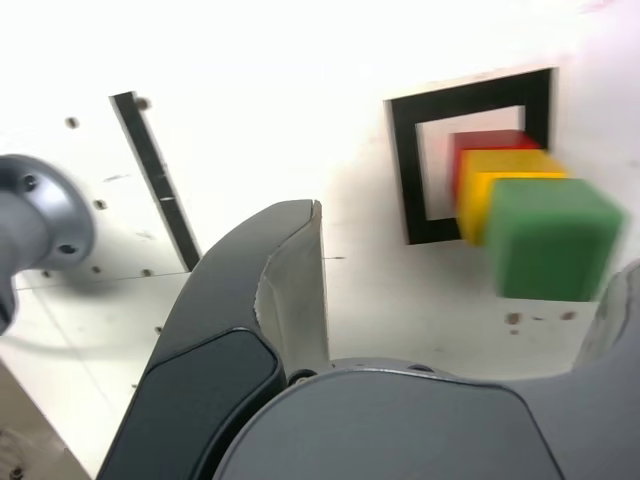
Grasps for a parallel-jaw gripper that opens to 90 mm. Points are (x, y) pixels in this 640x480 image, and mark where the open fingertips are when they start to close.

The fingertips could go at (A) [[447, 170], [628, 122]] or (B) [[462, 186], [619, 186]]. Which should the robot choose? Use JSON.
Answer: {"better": "B", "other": "slips"}

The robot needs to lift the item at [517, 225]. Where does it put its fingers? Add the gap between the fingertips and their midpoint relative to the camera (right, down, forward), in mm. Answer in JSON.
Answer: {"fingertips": [[537, 302], [555, 123]], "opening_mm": 80, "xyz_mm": [94, -7, 158]}

